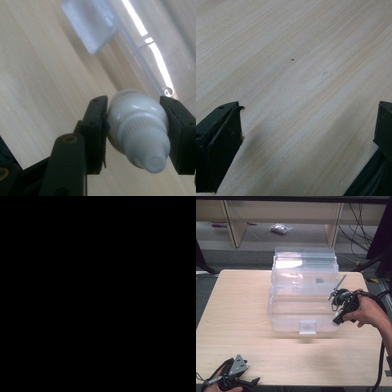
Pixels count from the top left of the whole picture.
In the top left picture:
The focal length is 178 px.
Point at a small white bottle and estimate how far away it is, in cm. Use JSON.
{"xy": [138, 126], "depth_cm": 7.3}
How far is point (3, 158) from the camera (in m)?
0.383
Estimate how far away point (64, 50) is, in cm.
25.4
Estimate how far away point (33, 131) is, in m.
0.261
